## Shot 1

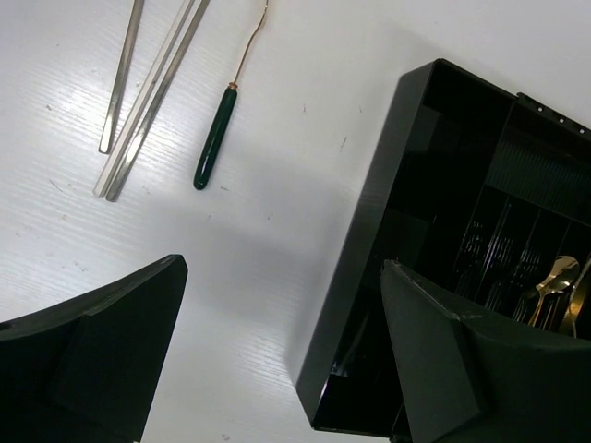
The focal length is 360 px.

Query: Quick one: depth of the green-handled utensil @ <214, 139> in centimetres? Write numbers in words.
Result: Twenty-nine centimetres
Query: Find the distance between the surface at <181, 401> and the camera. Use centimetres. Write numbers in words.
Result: Thirty-two centimetres
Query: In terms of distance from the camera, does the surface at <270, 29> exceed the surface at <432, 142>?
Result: No
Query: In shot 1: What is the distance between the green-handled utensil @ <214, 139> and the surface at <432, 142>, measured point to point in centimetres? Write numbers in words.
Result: Twenty centimetres
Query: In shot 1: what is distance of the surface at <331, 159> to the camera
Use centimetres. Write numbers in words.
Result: Thirty-two centimetres
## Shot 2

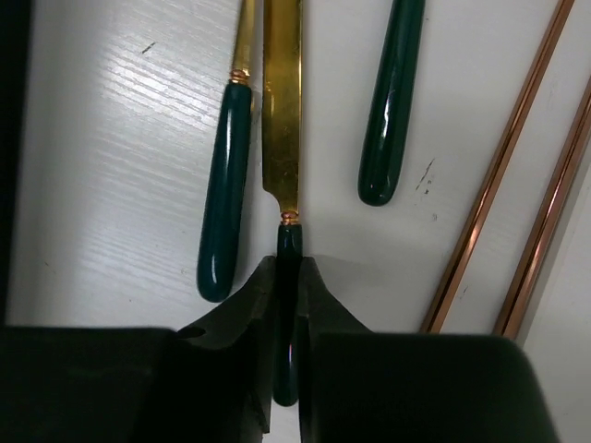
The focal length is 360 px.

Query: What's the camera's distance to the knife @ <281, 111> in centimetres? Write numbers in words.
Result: Thirteen centimetres
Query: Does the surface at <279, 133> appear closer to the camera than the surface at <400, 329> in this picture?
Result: Yes
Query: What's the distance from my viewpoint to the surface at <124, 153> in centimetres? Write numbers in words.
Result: Fourteen centimetres
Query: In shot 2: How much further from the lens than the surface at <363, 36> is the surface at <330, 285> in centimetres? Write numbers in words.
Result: Two centimetres
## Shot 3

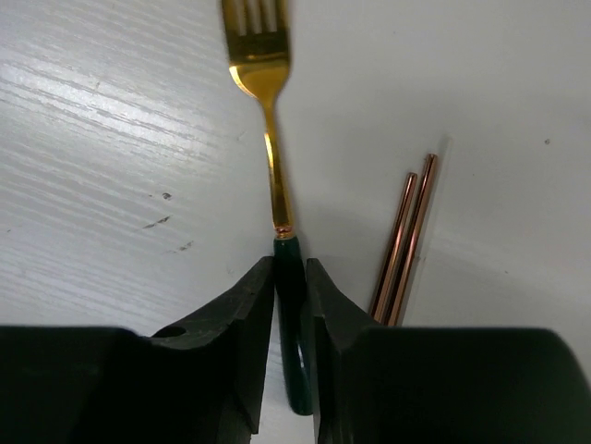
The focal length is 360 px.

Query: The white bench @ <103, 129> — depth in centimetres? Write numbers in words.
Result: Fourteen centimetres
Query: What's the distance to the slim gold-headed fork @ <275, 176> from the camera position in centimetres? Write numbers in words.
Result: Fourteen centimetres
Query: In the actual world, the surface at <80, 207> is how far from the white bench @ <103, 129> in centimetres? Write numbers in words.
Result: Three centimetres
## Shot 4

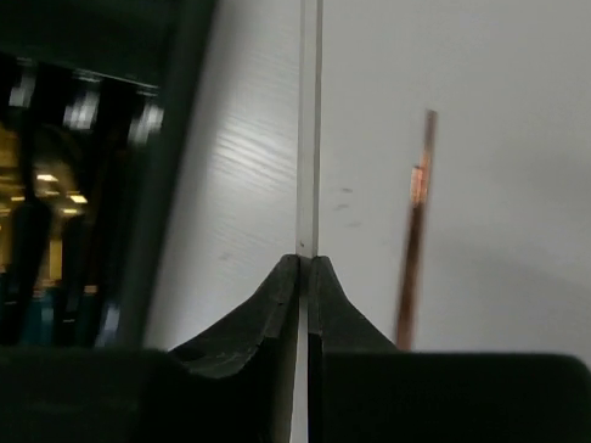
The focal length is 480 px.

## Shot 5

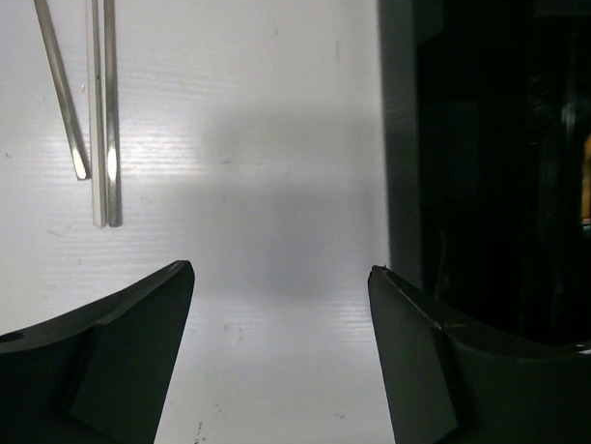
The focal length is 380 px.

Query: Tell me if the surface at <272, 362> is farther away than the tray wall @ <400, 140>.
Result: Yes
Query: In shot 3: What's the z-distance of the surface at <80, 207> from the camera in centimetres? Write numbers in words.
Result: Fourteen centimetres
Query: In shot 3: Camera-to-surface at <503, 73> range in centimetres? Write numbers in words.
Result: Fourteen centimetres
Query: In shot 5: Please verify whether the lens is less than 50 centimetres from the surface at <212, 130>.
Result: Yes
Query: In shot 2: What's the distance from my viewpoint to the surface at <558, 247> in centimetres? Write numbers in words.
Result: Fifteen centimetres
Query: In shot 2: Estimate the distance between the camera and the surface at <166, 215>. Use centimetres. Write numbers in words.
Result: Fifteen centimetres
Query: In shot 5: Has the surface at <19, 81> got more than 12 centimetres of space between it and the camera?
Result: Yes
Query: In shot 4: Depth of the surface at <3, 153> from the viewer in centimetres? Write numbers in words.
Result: Thirty-one centimetres
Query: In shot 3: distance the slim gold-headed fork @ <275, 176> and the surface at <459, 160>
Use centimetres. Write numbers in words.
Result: Eight centimetres
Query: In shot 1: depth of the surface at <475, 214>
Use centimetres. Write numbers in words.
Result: Thirty-six centimetres
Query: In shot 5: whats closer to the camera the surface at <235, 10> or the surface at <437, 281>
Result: The surface at <235, 10>
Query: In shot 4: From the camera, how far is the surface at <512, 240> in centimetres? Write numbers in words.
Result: Twenty-eight centimetres
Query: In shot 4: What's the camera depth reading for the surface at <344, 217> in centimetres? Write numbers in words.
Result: Thirty centimetres
